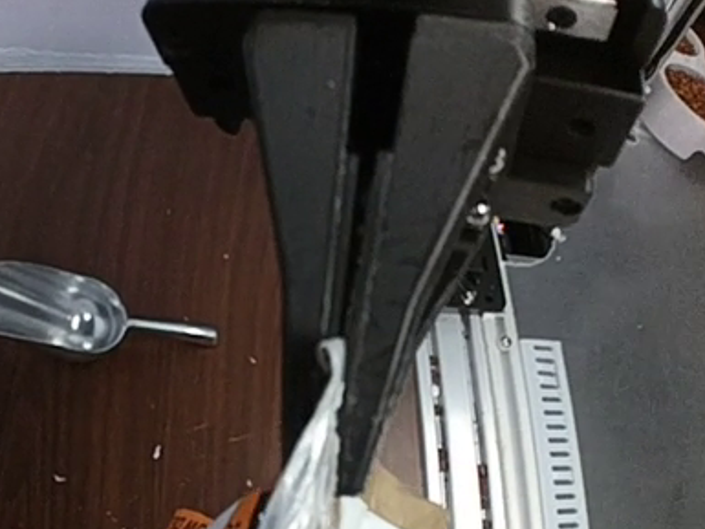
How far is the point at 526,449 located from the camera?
17.16 inches

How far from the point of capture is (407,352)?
0.319ft

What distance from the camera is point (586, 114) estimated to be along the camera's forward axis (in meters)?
0.120

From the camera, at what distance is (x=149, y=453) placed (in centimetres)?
37.6

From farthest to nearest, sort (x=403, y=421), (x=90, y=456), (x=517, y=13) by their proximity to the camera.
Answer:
(x=403, y=421)
(x=90, y=456)
(x=517, y=13)

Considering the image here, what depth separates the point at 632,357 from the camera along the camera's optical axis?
0.502 m

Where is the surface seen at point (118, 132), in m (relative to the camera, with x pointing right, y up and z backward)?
(-0.206, 0.121, -0.516)

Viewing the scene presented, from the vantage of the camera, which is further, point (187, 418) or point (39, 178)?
point (39, 178)

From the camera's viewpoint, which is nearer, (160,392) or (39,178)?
(160,392)

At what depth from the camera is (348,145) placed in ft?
0.320

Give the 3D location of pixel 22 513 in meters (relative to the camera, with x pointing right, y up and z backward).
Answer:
(-0.211, -0.157, -0.333)

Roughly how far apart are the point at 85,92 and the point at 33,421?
1.056 feet

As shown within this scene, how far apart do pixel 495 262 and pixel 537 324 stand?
6.3cm

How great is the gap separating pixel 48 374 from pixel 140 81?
305 mm

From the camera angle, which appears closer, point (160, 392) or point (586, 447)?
point (160, 392)

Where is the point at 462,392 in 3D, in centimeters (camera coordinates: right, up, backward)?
(8.3, -9.5, -45.1)

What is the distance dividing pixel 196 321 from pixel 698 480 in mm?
436

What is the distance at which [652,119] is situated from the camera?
675mm

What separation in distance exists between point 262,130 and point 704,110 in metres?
0.736

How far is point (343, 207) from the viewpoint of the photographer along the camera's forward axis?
0.097 metres

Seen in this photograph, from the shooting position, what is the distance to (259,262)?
47.4cm

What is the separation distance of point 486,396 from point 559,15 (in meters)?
0.379

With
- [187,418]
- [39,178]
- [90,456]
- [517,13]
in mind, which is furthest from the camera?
[39,178]
